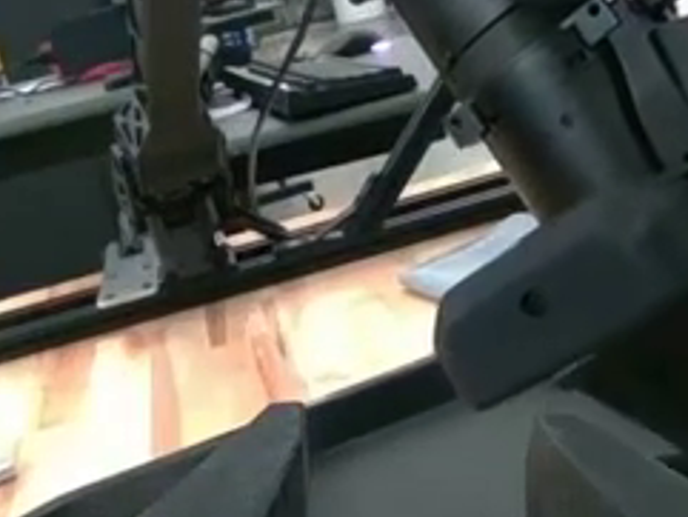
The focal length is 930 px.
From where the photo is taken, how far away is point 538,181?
0.839 ft

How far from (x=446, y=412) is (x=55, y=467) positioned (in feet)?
0.772

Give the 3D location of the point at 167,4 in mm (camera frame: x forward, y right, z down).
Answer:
(562, -107, -154)

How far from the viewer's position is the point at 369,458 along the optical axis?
17.98 inches

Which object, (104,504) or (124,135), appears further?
(124,135)

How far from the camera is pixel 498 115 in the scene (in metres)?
0.259

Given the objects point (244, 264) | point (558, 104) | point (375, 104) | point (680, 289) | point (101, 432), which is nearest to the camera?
point (680, 289)

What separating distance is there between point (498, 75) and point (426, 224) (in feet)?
1.690

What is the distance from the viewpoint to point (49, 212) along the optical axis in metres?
2.137

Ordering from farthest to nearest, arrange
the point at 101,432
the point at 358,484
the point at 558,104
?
the point at 101,432 > the point at 358,484 > the point at 558,104

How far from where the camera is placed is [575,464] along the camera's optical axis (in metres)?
0.087

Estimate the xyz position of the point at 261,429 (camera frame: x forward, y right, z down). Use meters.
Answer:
(0.098, -0.009, 0.018)

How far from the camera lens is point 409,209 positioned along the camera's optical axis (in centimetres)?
79.4

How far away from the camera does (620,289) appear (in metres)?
0.187

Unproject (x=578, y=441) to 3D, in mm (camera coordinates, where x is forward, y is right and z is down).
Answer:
(94, 24, 19)

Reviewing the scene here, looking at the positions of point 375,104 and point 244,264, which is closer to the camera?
point 244,264

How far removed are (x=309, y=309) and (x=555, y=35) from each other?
0.449m

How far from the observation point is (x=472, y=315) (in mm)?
204

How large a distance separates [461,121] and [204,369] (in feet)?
1.264

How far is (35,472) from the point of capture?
537mm

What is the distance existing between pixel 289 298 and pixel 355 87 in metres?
0.392

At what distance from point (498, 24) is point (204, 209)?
516 millimetres

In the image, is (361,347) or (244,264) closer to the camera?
(361,347)
